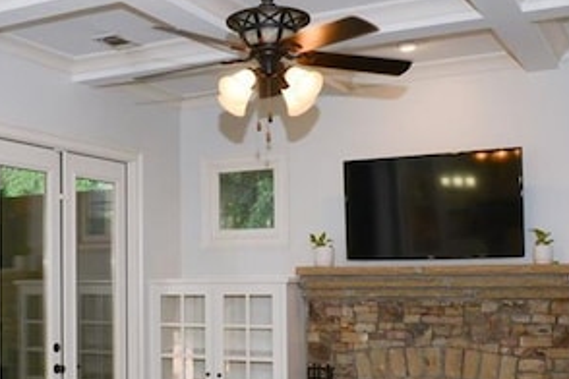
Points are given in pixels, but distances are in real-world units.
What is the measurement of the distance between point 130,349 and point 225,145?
1.80m

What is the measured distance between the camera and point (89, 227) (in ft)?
20.2

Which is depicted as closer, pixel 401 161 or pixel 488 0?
pixel 488 0

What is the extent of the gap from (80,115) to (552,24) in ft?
10.1

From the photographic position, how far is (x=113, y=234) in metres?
6.42

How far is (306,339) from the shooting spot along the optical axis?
21.3 feet

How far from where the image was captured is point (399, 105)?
253 inches

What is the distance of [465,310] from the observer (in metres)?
6.00

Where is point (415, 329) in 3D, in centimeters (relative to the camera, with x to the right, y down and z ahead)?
(91, 99, 613)

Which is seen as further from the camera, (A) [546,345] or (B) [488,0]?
(A) [546,345]

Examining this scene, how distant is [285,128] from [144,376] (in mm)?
2213

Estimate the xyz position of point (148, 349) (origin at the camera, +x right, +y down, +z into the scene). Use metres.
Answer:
(-1.06, 1.24, 6.58)

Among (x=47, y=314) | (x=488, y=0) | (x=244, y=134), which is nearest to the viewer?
(x=488, y=0)

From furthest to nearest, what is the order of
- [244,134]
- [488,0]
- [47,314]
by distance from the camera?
[244,134], [47,314], [488,0]

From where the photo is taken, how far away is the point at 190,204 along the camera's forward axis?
712 cm

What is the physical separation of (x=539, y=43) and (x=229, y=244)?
2.82 m

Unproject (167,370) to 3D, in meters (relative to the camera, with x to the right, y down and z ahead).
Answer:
(-0.92, 1.42, 6.61)

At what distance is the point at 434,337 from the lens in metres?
6.07

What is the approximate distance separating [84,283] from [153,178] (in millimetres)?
1124

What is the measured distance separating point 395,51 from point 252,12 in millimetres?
2544

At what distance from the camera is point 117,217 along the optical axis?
645cm

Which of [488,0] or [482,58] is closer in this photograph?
[488,0]

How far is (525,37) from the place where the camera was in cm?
521
